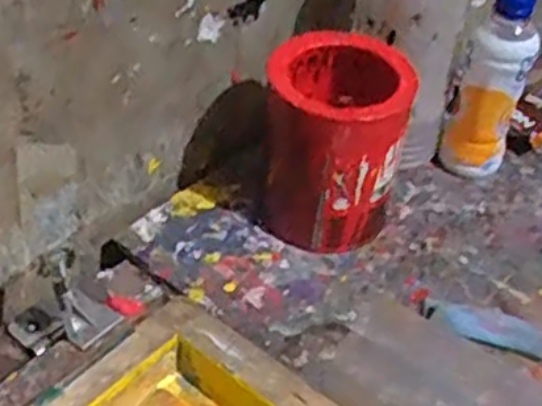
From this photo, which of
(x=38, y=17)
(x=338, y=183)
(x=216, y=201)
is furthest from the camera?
(x=216, y=201)

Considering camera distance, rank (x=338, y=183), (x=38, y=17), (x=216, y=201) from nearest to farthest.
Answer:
1. (x=38, y=17)
2. (x=338, y=183)
3. (x=216, y=201)

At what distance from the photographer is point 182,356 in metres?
0.57

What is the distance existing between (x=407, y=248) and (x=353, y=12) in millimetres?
236

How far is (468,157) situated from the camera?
74.1cm

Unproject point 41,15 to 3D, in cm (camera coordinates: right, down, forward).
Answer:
(-14.1, -11.6, 51.6)

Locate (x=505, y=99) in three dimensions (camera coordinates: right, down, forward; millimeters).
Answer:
(195, -86, 686)

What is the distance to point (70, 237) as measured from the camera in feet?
2.12

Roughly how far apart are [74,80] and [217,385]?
23.0 cm

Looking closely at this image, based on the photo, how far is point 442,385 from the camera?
57.2cm

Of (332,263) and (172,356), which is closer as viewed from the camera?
(172,356)

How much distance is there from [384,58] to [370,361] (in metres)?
0.23

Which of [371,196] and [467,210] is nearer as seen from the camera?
[371,196]

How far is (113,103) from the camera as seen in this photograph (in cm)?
60.8

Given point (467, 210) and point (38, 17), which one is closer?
point (38, 17)

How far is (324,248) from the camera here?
0.67m

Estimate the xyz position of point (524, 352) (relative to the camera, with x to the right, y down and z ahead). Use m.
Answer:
(0.186, 0.110, 0.600)

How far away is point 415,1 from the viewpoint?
64.0 cm

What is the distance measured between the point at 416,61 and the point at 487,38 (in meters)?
0.06

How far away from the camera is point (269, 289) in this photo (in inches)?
25.05

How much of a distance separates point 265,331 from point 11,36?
267 mm

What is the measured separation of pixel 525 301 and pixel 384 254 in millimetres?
116

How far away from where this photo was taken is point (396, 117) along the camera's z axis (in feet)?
1.86
